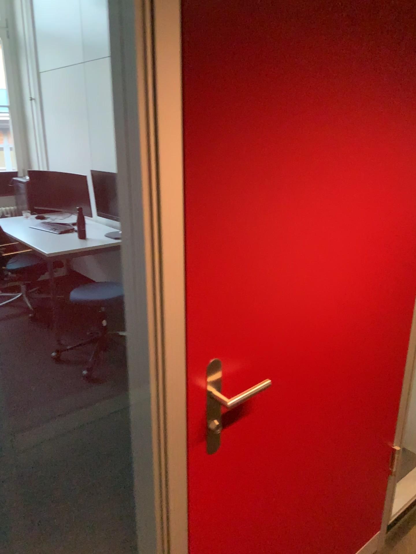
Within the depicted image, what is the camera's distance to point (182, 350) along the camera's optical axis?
91 centimetres

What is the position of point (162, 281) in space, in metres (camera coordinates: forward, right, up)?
(0.85, -0.08, -0.02)

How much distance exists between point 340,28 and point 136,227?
630 mm

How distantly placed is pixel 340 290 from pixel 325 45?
1.97 feet

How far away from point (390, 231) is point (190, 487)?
34.5 inches

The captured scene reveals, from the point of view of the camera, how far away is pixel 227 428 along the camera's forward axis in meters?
1.06

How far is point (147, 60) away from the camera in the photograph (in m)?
0.72

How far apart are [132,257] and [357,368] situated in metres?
0.89

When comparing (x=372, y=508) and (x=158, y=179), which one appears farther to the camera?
(x=372, y=508)

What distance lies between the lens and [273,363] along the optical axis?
1.12 m

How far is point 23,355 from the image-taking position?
3354 mm

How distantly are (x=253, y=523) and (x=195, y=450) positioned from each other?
1.28 ft

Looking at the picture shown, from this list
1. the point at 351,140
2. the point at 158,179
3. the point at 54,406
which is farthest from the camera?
the point at 54,406

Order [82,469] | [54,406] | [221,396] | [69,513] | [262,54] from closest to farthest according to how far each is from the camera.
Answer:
[262,54] → [221,396] → [69,513] → [82,469] → [54,406]

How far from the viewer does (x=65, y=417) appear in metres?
2.63

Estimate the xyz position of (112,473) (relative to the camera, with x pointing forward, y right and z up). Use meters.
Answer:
(2.22, -0.46, -0.98)

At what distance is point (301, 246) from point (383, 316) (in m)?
0.53

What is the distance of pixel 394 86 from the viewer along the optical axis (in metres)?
1.16

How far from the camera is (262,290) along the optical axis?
1.02 m

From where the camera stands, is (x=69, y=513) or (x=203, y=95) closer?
(x=203, y=95)

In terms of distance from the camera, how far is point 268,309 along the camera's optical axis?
41.6 inches

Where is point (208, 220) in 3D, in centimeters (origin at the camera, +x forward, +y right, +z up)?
(88, 0, 10)

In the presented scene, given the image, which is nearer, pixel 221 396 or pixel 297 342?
pixel 221 396
